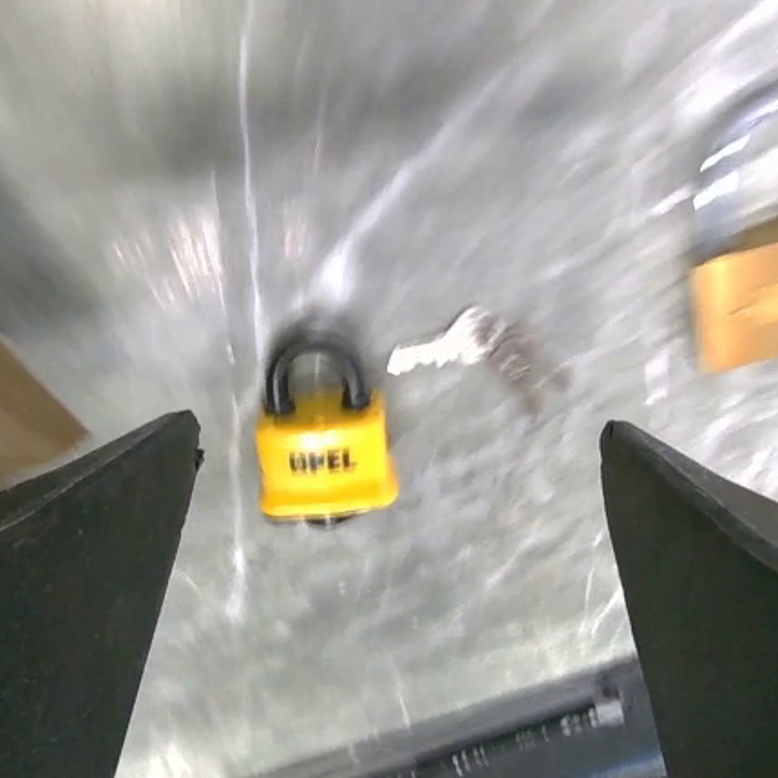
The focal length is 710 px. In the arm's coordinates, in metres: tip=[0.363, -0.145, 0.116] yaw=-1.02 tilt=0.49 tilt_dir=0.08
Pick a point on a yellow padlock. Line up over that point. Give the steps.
Yellow padlock: pixel (322, 442)
Where the gripper would land: (341, 271)
Offset right in the image: about -0.012 m
Offset up in the image: about -0.052 m
Image right, in the arm's axes = (cos(yaw), sin(yaw)) = (cos(-1.02), sin(-1.02)) = (0.523, -0.852)
Image up, in the arm's axes = (-sin(yaw), cos(yaw)) = (0.852, 0.523)
Move = offset right * image right + offset up * image up = -0.012 * (0.523, -0.852) + (-0.052) * (0.852, 0.523) = (-0.051, -0.017) m
Target = tip + move = (0.363, -0.145) + (-0.051, -0.017) = (0.312, -0.162) m
Distance to move = sqrt((-0.051)^2 + (-0.017)^2) = 0.054 m
Already lined up (within 0.02 m)? 0.054 >= 0.02, so no
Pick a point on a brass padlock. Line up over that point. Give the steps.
Brass padlock: pixel (777, 281)
Where the gripper would land: (341, 271)
Offset right in the image: about 0.157 m
Offset up in the image: about -0.010 m
Image right, in the arm's axes = (cos(yaw), sin(yaw)) = (cos(-1.02), sin(-1.02)) = (0.523, -0.852)
Image up, in the arm's axes = (-sin(yaw), cos(yaw)) = (0.852, 0.523)
Move = offset right * image right + offset up * image up = 0.157 * (0.523, -0.852) + (-0.010) * (0.852, 0.523) = (0.074, -0.139) m
Target = tip + move = (0.363, -0.145) + (0.074, -0.139) = (0.437, -0.284) m
Distance to move = sqrt(0.074^2 + (-0.139)^2) = 0.157 m
Already lined up (within 0.02 m)? 0.157 >= 0.02, so no
